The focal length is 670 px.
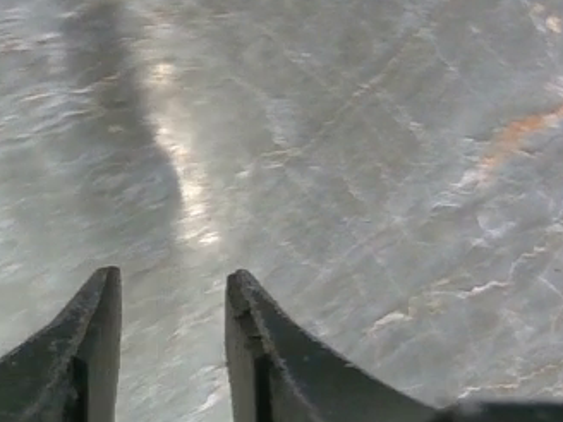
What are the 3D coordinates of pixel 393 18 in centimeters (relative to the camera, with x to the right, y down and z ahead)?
(3.0, -5.2, 18.7)

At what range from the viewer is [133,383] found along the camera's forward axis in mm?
195

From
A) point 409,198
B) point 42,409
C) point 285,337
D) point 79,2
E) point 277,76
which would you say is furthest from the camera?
point 409,198

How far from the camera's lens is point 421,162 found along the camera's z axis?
20.4cm

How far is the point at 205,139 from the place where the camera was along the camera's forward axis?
0.180 meters

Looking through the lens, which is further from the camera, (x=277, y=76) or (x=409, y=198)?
(x=409, y=198)

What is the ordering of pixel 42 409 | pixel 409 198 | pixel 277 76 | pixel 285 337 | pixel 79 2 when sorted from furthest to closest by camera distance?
pixel 409 198 > pixel 277 76 > pixel 79 2 > pixel 285 337 > pixel 42 409

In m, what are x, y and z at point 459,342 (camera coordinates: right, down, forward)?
(0.057, 0.042, 0.228)

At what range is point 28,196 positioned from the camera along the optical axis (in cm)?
16.9

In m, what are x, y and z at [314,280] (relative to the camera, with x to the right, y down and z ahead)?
(0.009, 0.021, 0.204)

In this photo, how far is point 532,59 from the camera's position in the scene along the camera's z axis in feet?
0.672

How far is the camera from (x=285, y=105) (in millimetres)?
185

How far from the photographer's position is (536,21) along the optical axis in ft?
0.661

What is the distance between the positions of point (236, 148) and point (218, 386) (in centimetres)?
7.4

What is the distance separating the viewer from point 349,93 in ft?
0.623

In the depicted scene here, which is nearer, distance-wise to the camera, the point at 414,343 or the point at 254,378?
the point at 254,378

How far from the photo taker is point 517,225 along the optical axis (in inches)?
8.70

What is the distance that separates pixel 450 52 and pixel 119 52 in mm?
92

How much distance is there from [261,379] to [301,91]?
0.111 m

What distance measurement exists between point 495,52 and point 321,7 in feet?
0.177

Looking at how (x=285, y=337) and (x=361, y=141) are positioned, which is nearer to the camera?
(x=285, y=337)
